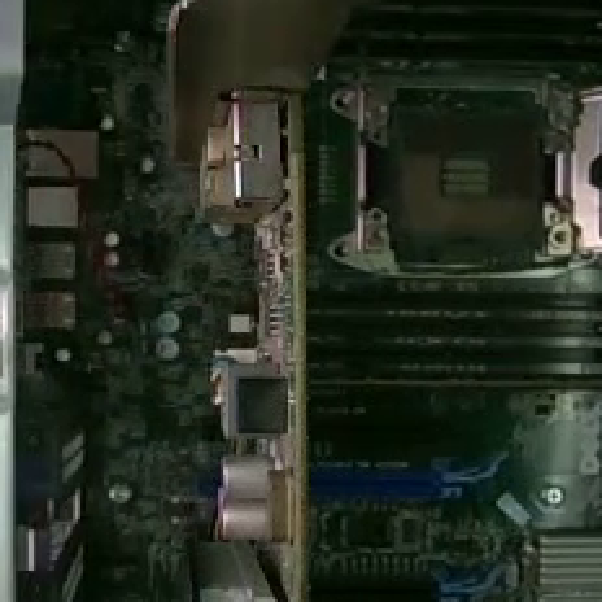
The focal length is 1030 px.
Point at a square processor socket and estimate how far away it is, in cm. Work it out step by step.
Pixel: (460, 180)
Endpoints: (375, 183), (544, 189)
Span in pixels = sqrt((544 - 375)^2 + (189 - 183)^2) = 169 px
True span: about 6.4 cm
Distance = focal length * true span / span in pixels = 1030 * 6.4 / 169 = 39.0 cm
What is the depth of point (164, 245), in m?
0.386
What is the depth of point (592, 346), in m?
0.389
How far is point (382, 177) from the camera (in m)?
0.386
